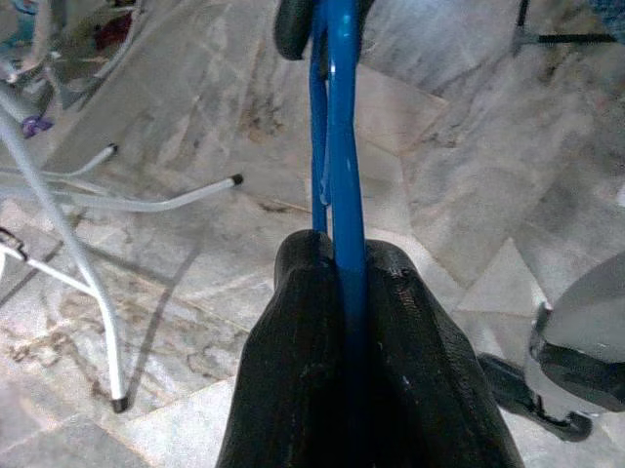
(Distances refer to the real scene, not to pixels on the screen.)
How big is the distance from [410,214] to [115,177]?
848 mm

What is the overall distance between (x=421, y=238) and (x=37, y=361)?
0.934 m

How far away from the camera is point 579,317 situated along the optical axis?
33.5 centimetres

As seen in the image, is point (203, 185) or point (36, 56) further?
point (36, 56)

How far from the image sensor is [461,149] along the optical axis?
91.1 centimetres

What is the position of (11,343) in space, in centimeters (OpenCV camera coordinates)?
(-75.5, 27.5, 97.3)

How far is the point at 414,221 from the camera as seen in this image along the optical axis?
85.2 cm

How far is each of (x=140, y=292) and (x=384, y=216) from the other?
0.604 metres

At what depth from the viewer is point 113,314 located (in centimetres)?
81.4

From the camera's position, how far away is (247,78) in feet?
3.949

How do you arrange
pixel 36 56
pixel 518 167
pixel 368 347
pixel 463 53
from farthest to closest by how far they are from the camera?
pixel 36 56, pixel 463 53, pixel 518 167, pixel 368 347

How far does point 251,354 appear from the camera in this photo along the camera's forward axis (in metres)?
0.061

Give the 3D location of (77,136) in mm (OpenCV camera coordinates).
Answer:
(-780, -313, 1282)

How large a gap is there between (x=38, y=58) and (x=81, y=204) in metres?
0.819

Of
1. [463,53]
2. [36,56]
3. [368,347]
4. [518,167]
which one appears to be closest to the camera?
[368,347]

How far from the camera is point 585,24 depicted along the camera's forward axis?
0.984 meters

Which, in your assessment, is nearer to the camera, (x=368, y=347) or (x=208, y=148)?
(x=368, y=347)

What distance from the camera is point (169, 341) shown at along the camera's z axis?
0.867 meters

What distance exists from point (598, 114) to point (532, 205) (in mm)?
281

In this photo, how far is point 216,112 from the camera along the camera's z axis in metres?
1.167

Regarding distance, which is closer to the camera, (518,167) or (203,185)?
(518,167)

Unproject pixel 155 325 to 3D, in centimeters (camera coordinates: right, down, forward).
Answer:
(-36.5, 21.0, 89.5)

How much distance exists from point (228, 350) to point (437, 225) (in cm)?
51.1
